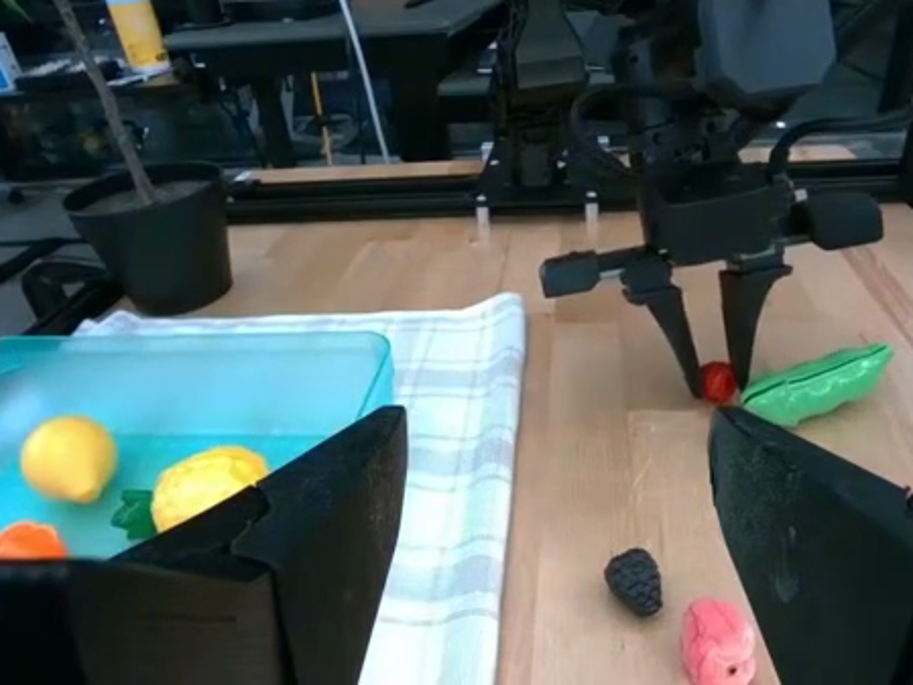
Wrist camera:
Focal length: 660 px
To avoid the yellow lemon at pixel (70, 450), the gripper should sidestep right.
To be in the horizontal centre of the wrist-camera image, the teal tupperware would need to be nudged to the right.
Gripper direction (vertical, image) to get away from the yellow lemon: up.
